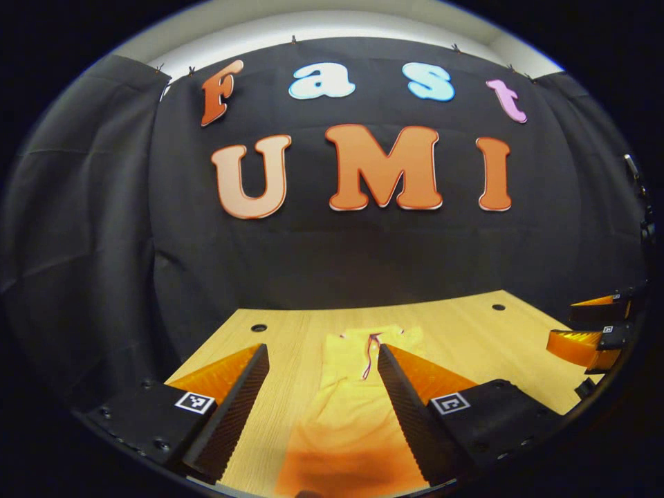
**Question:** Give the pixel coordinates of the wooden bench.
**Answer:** 490,332

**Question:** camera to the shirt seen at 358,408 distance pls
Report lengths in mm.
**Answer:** 291

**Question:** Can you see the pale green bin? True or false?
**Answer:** False.

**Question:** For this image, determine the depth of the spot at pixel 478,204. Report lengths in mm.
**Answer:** 654

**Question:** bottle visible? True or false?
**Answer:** False.

